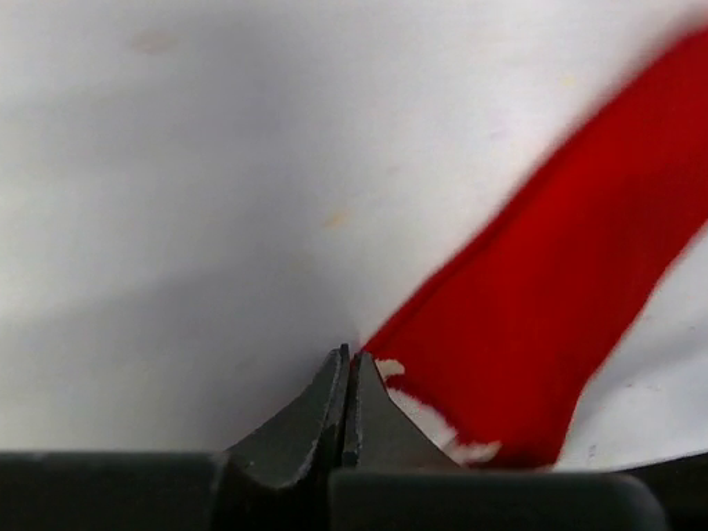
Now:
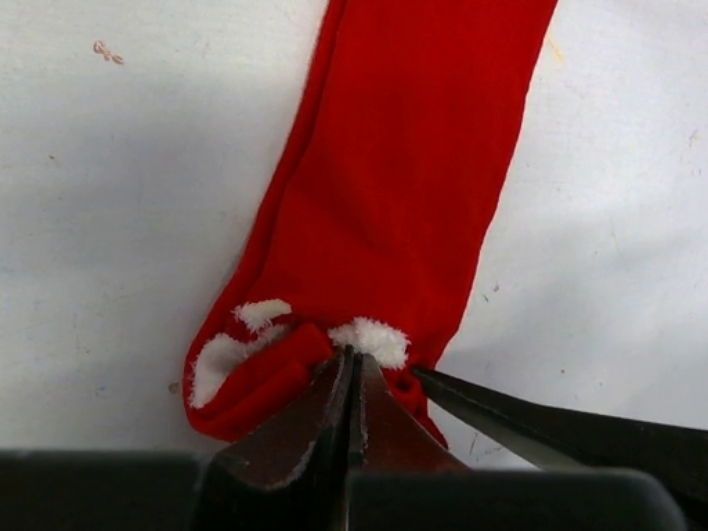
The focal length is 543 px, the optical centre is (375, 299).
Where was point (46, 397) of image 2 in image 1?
[158, 366]
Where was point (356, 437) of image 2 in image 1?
on the gripper
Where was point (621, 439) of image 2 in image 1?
moved
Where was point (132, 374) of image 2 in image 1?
[230, 342]
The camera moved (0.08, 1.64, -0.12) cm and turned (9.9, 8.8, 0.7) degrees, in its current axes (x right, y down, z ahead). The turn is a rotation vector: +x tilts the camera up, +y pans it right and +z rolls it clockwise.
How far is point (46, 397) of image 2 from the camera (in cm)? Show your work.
Match in image 1: (158, 366)
Lens distortion: small
With the camera's turn undone = (158, 366) rotated by (-9.9, -8.8, -0.7) degrees = (44, 478)
Parallax in y = 478 − 397 = 81 px
Pixels from centre = 478 − 299 = 179 px
Depth = (focal length × move down − pixels from centre × move ahead) ÷ parallax = (543 × 1.64 − 179 × (-0.12)) ÷ 81 = (890.52 − (-21.48)) ÷ 81 = 912 ÷ 81 = 11.3 cm
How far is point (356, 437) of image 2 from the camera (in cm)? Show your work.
Match in image 1: it moves with the camera, so can't triangulate
Depth by eye ≈ 8.9 cm
